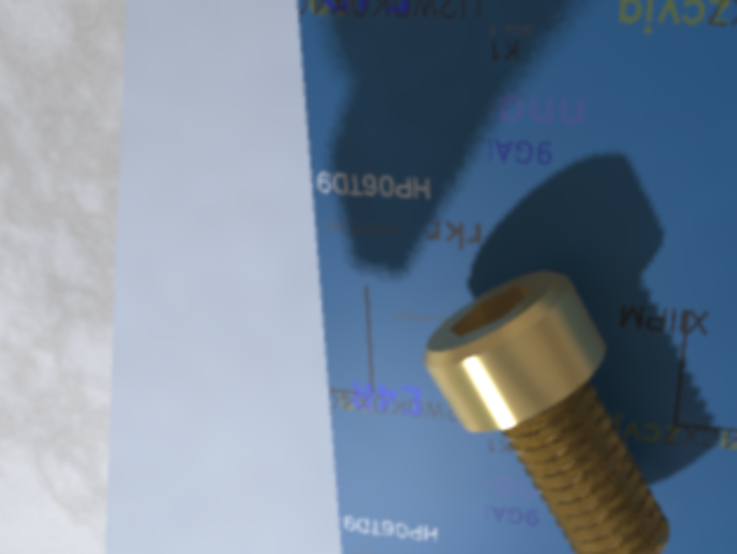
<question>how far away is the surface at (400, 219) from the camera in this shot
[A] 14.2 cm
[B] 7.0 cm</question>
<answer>A</answer>
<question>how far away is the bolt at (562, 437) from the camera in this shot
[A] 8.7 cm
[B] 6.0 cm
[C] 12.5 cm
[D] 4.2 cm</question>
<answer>C</answer>
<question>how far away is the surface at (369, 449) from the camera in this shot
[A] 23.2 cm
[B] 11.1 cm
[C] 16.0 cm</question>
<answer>C</answer>
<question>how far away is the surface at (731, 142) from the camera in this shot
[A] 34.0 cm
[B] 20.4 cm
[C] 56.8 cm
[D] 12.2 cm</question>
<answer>D</answer>
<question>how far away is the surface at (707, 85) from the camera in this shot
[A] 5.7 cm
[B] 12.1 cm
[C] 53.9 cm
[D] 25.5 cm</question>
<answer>B</answer>
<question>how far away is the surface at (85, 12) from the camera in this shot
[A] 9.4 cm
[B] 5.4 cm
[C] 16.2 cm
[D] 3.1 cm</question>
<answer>C</answer>
